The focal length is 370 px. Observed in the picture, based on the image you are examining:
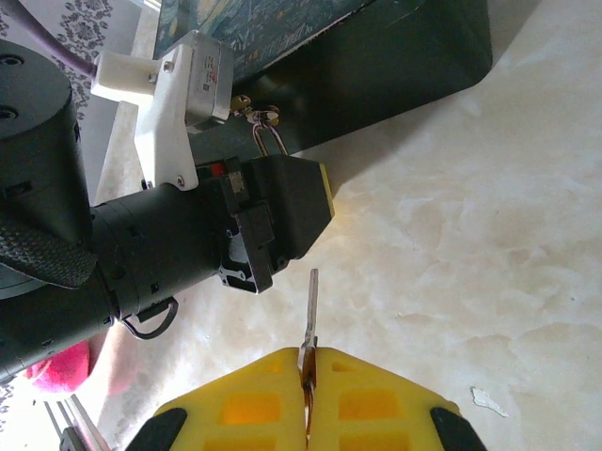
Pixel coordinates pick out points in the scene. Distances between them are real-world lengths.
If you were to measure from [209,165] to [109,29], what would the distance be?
694 millimetres

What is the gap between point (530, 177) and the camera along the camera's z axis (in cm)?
17.1

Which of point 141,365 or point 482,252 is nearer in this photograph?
point 482,252

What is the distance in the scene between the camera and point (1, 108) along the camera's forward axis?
0.09 m

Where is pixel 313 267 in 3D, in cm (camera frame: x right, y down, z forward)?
(0.9, 2.6, 25.6)

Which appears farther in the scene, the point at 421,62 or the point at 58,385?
the point at 58,385

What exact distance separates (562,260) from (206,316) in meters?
0.27

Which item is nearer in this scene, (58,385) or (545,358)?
(545,358)

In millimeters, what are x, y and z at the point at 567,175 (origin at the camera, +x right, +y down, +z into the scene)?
(117, -24, 161)

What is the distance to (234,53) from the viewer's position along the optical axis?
8.36 inches

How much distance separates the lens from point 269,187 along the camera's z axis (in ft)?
0.65

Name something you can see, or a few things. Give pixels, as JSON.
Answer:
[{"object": "key", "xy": [310, 321]}]

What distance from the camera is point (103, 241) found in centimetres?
15.4

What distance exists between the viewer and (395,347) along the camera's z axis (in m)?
0.20

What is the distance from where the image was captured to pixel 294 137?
26.2cm

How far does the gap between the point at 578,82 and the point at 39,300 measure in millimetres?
244

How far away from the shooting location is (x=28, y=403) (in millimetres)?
659

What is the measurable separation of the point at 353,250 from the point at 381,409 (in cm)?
16.7
